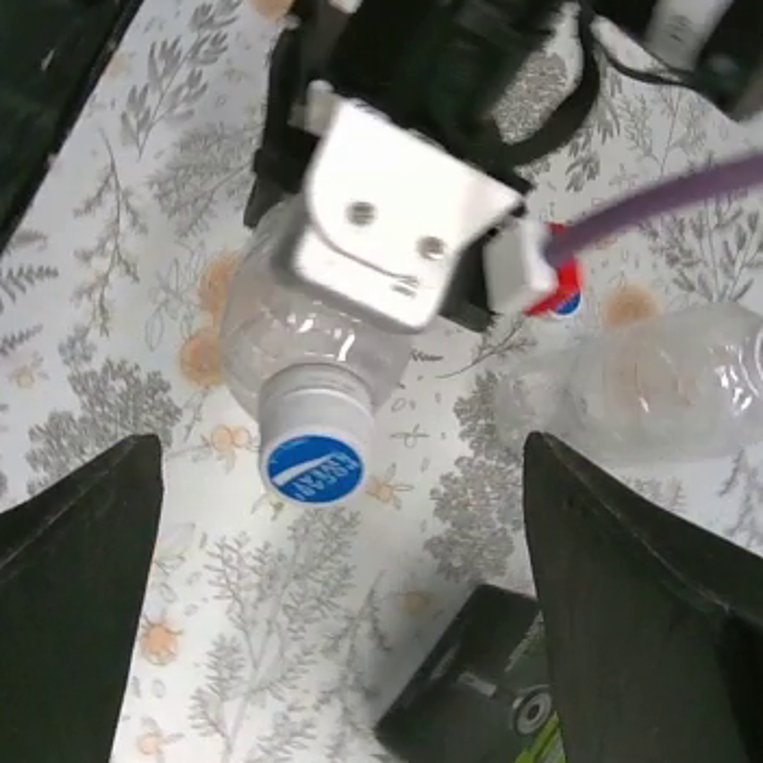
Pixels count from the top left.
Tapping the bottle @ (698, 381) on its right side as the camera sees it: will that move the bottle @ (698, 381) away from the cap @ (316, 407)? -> No.
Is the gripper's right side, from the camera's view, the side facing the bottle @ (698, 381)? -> Yes.
